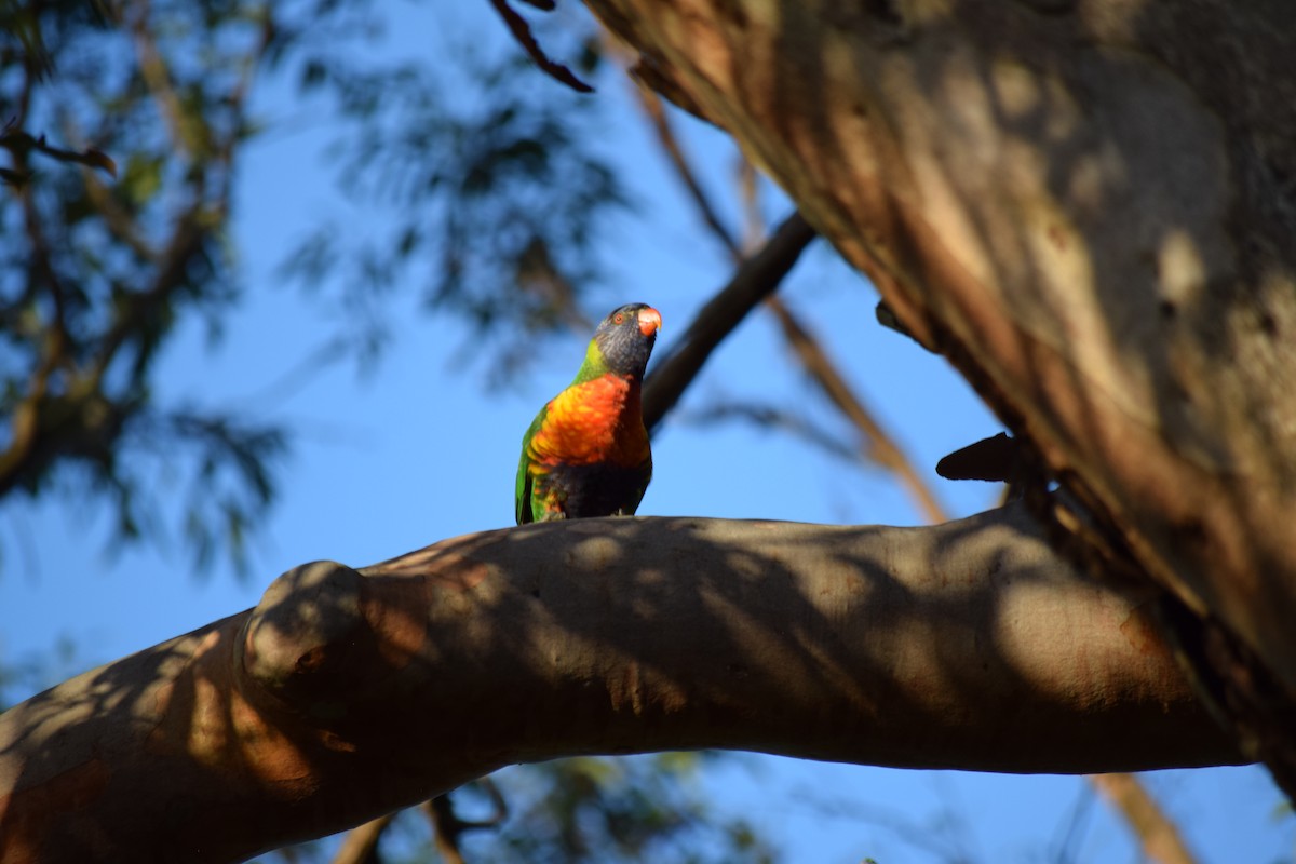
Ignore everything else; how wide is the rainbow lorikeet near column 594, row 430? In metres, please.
About 0.08 m
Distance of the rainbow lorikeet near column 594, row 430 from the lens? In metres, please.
About 1.22 m
